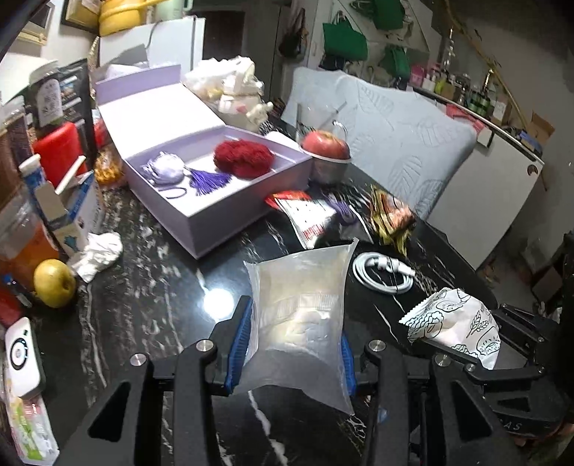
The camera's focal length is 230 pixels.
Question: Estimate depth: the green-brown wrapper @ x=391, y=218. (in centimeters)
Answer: Close to 26.3 cm.

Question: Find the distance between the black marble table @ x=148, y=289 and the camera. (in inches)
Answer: About 7.9 in.

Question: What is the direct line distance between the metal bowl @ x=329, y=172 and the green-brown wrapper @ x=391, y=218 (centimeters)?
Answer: My estimate is 13.4 cm.

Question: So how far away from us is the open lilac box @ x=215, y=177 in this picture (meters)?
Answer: Close to 0.351 m.

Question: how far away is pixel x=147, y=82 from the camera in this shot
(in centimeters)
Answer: About 37.3 cm from the camera.

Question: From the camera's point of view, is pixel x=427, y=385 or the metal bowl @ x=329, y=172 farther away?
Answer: The metal bowl @ x=329, y=172 is further.

